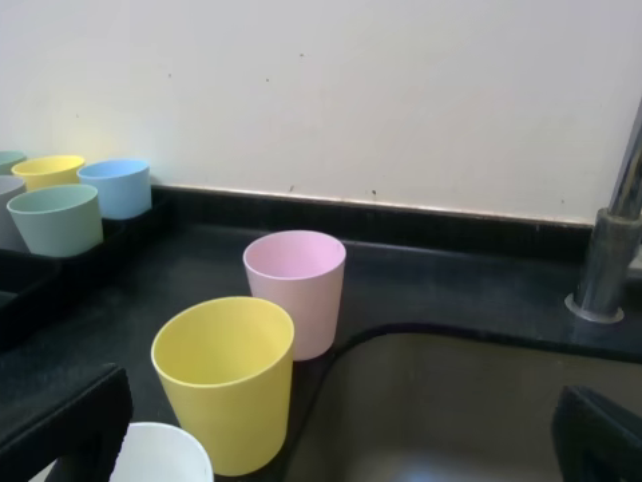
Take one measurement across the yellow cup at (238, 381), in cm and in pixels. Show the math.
True size ≈ 6.7 cm
Endpoints: (174, 409), (292, 358)
Size in pixels = √((292 − 174)² + (409 − 358)²) = 129 px
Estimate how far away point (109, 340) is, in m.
0.37
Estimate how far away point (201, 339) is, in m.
0.27
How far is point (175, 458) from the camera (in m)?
0.22
